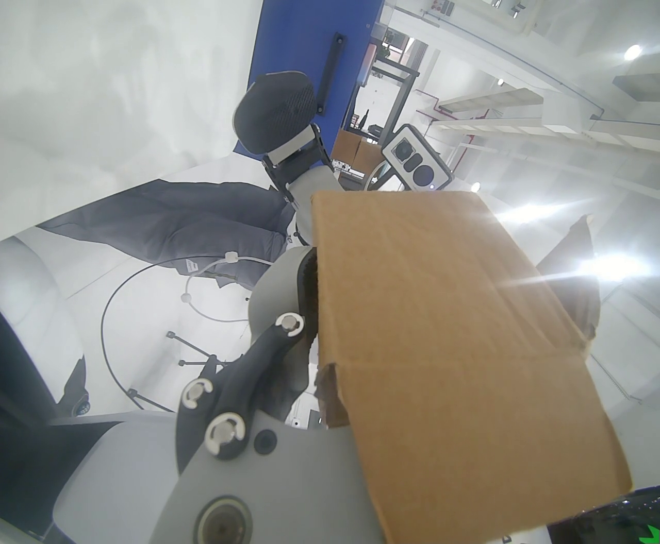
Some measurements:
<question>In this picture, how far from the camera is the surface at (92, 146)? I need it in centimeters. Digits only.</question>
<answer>19.7</answer>
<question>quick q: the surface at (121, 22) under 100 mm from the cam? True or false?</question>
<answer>False.</answer>
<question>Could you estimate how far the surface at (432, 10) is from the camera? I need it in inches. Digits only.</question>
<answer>157.7</answer>
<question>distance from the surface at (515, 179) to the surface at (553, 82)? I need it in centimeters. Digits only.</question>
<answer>198.8</answer>
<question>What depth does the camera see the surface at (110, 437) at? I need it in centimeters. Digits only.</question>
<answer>32.4</answer>
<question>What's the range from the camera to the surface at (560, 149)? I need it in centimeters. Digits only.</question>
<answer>467.7</answer>
